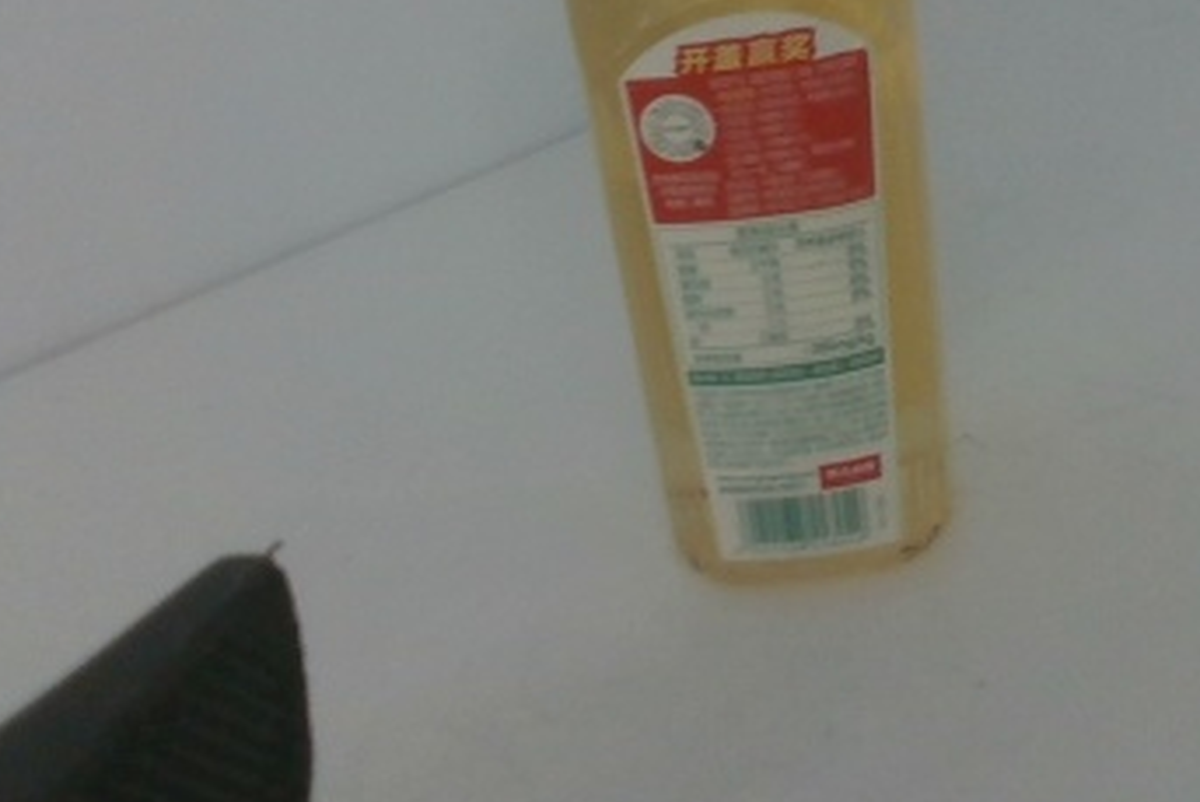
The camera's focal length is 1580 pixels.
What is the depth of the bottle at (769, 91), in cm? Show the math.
Real span ≈ 5.5 cm
Opposite edges: (591, 114), (917, 73)
Span in the image = √((917 - 591)² + (114 - 73)²) = 329 px
Distance = focal length × real span / span in the image = 1580 × 5.5 / 329 = 26.4 cm
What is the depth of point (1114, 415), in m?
0.358
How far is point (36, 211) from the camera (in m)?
0.448
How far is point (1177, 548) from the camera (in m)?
0.318
